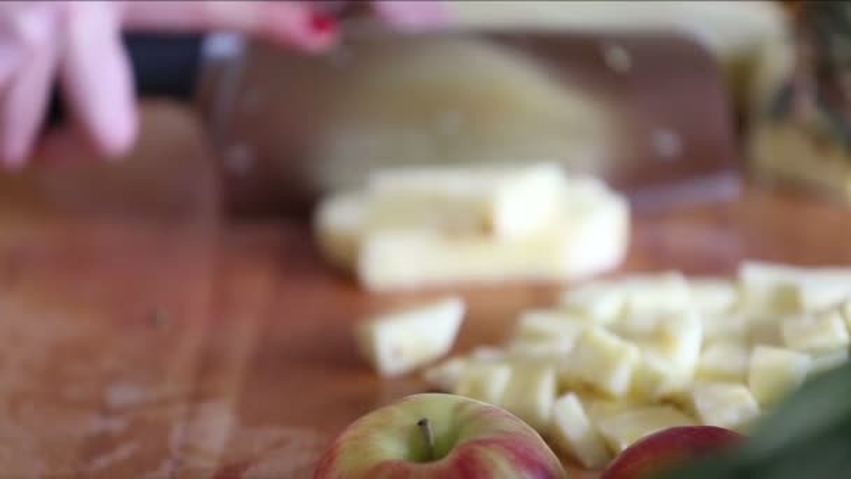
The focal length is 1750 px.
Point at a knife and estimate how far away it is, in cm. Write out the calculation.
Position in the image: (449, 105)
Opposite edges: (58, 111), (729, 116)
Apparent size = sqrt((729 - 58)^2 + (116 - 111)^2) = 671 px
Actual size ≈ 22.5 cm
Distance from the camera = focal length * actual size / apparent size = 1750 * 22.5 / 671 = 58.7 cm
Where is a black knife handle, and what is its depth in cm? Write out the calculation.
Position in the image: (153, 69)
Opposite edges: (48, 109), (202, 46)
Apparent size = sqrt((202 - 48)^2 + (109 - 46)^2) = 166 px
Actual size ≈ 5.7 cm
Distance from the camera = focal length * actual size / apparent size = 1750 * 5.7 / 166 = 60.1 cm
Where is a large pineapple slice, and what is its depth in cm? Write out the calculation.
Position in the image: (466, 199)
Opposite edges: (368, 199), (560, 198)
Apparent size = sqrt((560 - 368)^2 + (199 - 198)^2) = 192 px
Actual size ≈ 6.0 cm
Distance from the camera = focal length * actual size / apparent size = 1750 * 6.0 / 192 = 54.7 cm
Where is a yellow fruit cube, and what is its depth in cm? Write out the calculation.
Position in the image: (410, 336)
Opposite edges: (361, 355), (463, 313)
Apparent size = sqrt((463 - 361)^2 + (355 - 313)^2) = 110 px
Actual size ≈ 3.1 cm
Distance from the camera = focal length * actual size / apparent size = 1750 * 3.1 / 110 = 49.3 cm
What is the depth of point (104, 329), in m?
0.518
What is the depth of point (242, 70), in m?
0.576
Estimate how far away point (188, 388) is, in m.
0.483
